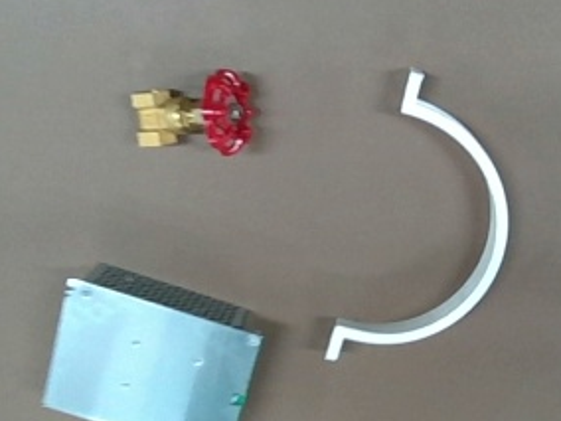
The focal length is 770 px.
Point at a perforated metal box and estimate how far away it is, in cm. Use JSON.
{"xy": [155, 358], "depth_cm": 50.5}
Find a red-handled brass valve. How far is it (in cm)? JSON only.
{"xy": [168, 113], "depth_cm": 47.2}
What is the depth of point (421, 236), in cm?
51.5
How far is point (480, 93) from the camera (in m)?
0.487
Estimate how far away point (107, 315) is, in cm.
49.8
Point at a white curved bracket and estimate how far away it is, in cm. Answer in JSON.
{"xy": [405, 331], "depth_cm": 51.2}
